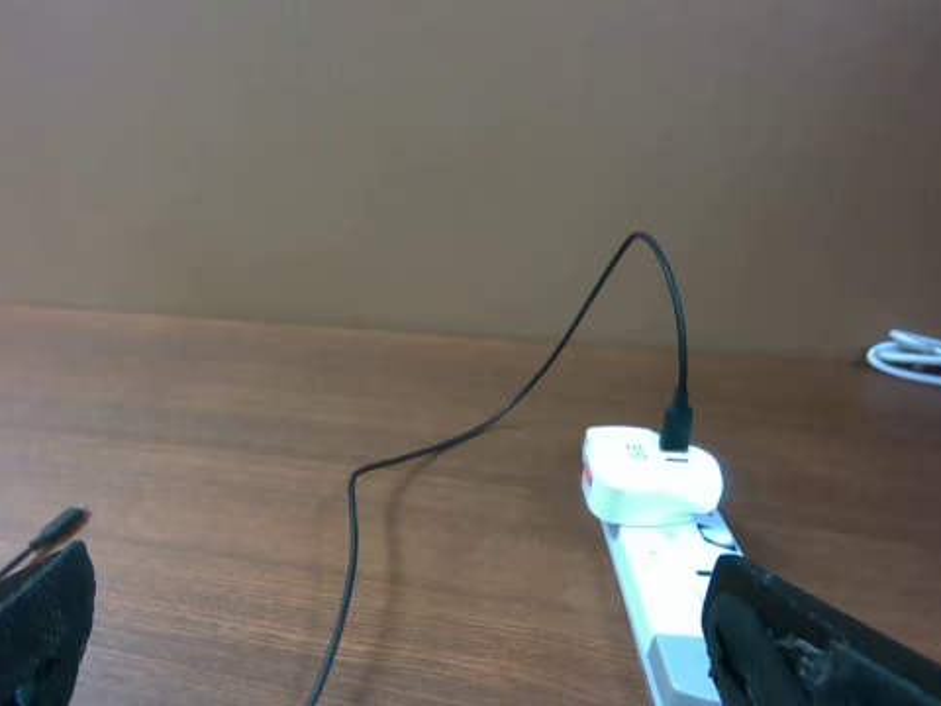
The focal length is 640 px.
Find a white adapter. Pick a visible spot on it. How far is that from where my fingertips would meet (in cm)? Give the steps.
Where the fingertips would meet: pixel (398, 585), depth ≈ 9.5 cm
White adapter: pixel (651, 487), depth ≈ 33.0 cm
Ahead = object depth − fingertip depth = 33.0 − 9.5 = 23.5 cm
Right of the fingertips ≈ 13.1 cm
Down from the fingertips ≈ 3.6 cm
Total distance = √(ahead² + right² + down²) = √(23.5² + 13.1² + 3.6²) = 27.1 cm
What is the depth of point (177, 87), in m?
0.581
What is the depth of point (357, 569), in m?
0.346
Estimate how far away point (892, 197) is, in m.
0.521
